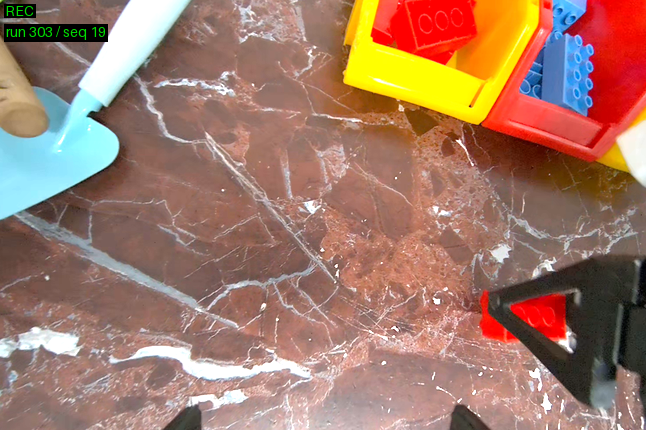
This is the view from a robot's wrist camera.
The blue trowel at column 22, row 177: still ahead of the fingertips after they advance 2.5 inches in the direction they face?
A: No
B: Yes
B
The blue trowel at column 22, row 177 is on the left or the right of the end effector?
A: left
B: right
A
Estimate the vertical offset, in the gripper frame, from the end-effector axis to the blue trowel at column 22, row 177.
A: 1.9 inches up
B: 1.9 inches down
A
